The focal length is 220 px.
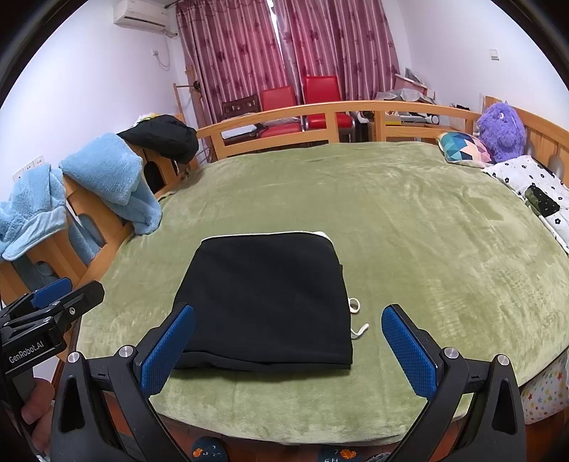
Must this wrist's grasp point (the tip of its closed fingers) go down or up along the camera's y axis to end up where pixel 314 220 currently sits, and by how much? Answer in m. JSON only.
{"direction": "up", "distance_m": 0.094}

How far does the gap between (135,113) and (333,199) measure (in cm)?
183.7

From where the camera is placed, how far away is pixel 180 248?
23.75 inches

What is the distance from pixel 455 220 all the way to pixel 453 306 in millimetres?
306

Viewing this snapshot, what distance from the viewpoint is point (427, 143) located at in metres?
0.992

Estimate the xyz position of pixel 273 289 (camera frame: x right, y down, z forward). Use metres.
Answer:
(-0.025, 0.079, 0.352)

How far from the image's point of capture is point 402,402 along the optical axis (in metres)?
0.216

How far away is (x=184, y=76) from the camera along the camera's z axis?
1.852 metres

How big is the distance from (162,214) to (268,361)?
32.36 inches

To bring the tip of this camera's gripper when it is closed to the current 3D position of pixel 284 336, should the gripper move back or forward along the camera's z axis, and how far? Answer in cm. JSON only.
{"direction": "forward", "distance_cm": 16.2}

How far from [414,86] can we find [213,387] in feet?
8.231

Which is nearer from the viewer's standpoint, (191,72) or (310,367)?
(310,367)

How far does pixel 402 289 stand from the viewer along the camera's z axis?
369 mm

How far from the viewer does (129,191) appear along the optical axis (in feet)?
1.942

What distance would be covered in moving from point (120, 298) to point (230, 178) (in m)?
0.729

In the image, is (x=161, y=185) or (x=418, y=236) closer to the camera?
(x=418, y=236)

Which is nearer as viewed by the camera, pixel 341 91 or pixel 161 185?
pixel 161 185

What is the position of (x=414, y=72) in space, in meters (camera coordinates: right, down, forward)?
(1.286, -1.731, 1.456)

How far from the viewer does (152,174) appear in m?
0.924

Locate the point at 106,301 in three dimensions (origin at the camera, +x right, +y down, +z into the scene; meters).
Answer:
(-0.525, 0.173, 0.453)

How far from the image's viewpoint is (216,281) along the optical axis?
389mm

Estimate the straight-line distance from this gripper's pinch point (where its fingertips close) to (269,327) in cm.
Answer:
19.9

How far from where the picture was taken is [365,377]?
0.858 feet

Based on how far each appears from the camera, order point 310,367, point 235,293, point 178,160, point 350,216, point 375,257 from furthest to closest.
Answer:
point 178,160 > point 350,216 > point 375,257 > point 235,293 > point 310,367

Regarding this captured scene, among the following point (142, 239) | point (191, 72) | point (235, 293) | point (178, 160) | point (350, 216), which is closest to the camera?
point (235, 293)

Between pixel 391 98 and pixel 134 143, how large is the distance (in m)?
2.026

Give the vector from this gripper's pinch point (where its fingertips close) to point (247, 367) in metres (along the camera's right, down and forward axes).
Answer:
(-0.058, 0.139, 0.138)
